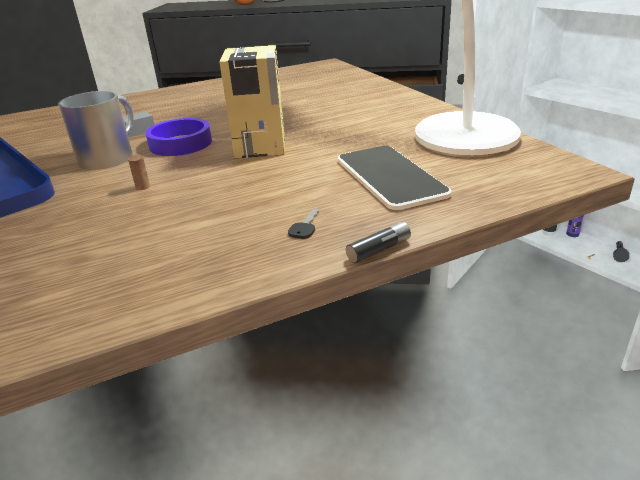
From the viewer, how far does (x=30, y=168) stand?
69.8 centimetres

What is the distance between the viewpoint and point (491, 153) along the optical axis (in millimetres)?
664

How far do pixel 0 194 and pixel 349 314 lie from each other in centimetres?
113.9

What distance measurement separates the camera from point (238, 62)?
64.8cm

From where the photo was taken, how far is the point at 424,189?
583 mm

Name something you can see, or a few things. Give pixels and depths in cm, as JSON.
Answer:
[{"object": "battery", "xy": [378, 242], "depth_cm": 48.3}, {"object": "key", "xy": [304, 227], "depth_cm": 53.6}]

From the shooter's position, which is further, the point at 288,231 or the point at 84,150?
the point at 84,150

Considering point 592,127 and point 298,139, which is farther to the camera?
point 592,127

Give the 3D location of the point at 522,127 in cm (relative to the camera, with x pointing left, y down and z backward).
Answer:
(-68.8, -38.2, -178.8)

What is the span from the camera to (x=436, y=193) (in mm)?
573

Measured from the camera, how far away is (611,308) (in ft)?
5.22

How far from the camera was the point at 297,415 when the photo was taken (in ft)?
4.32

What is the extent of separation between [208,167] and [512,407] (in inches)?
39.66

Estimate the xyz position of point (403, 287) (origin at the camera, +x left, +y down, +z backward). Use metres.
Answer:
(-0.276, 0.157, -1.741)

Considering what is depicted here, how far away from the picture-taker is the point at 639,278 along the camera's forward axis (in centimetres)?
168.0

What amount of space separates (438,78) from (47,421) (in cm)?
143.7

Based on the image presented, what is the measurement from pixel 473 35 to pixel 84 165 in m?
0.53
